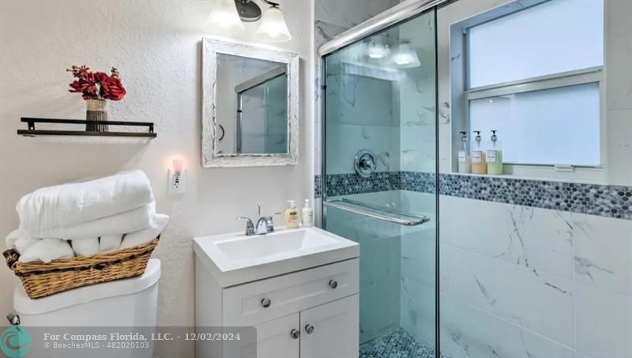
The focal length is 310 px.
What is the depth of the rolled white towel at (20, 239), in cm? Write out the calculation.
Edge pixels: (5, 245), (39, 239)
Real span ≈ 10.8 cm
Span in pixels = √((39 - 5)² + (245 - 239)²) = 35 px
Distance from the camera = focal length · real span / span in pixels = 310 · 10.8 / 35 = 95.7 cm
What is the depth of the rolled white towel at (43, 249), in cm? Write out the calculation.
Edge pixels: (20, 254), (74, 253)
Real span ≈ 15.9 cm
Span in pixels = √((74 - 20)² + (254 - 253)²) = 54 px
Distance from the camera = focal length · real span / span in pixels = 310 · 15.9 / 54 = 91.3 cm
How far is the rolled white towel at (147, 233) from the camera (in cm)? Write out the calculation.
Edge pixels: (120, 249), (168, 215)
Real span ≈ 20.2 cm
Span in pixels = √((168 - 120)² + (249 - 215)²) = 59 px
Distance from the camera = focal length · real span / span in pixels = 310 · 20.2 / 59 = 106.1 cm
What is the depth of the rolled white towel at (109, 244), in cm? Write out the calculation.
Edge pixels: (99, 244), (121, 242)
Real span ≈ 7.3 cm
Span in pixels = √((121 - 99)² + (244 - 242)²) = 22 px
Distance from the camera = focal length · real span / span in pixels = 310 · 7.3 / 22 = 102.9 cm
